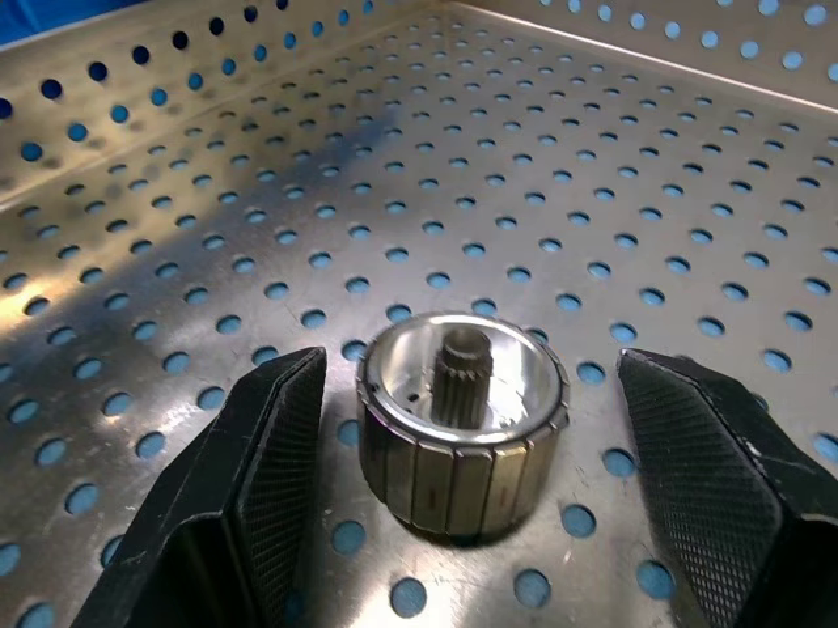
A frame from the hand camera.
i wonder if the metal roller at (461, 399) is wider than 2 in Nope.
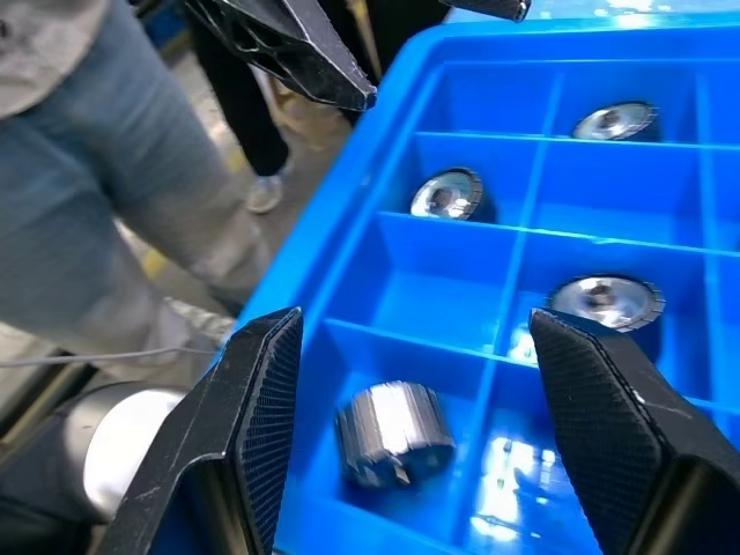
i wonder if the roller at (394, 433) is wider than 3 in Nope.
